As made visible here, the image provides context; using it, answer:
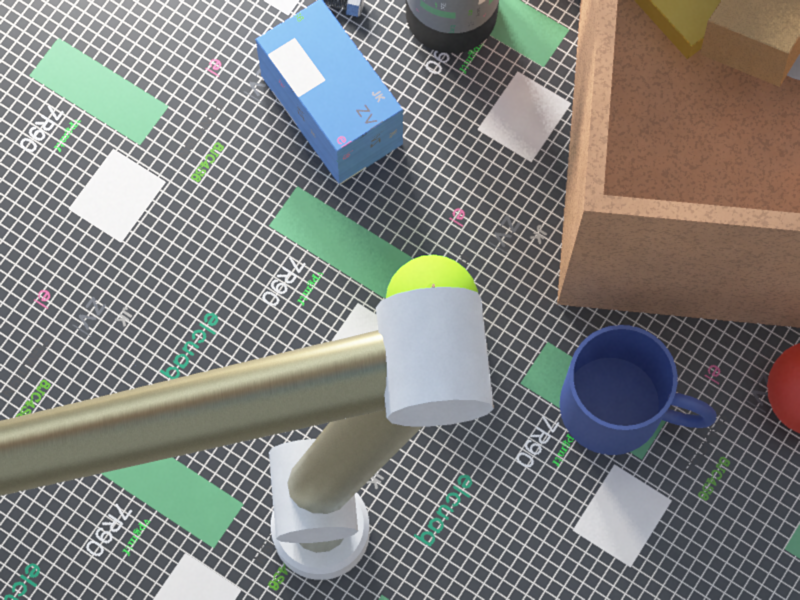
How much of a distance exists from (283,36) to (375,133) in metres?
0.105

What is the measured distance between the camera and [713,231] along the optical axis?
4.370ft

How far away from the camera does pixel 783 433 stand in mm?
1498

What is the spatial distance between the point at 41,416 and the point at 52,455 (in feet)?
0.084

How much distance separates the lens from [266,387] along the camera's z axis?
3.397 feet

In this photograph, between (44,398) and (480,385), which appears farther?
(44,398)

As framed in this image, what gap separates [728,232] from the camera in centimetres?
133.1

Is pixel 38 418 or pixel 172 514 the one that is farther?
pixel 172 514

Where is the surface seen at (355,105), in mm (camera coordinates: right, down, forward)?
(-34, -150, 1497)

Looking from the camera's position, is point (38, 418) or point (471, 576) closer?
point (38, 418)

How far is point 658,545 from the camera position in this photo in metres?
1.473

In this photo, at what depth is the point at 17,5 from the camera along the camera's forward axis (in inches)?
63.03

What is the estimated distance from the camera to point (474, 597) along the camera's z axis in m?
1.461

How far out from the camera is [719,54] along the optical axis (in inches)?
59.52

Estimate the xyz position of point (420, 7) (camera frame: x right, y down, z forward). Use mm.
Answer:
(16, -230, 1531)

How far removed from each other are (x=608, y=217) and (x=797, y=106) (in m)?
0.323

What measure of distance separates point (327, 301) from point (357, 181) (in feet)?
0.338
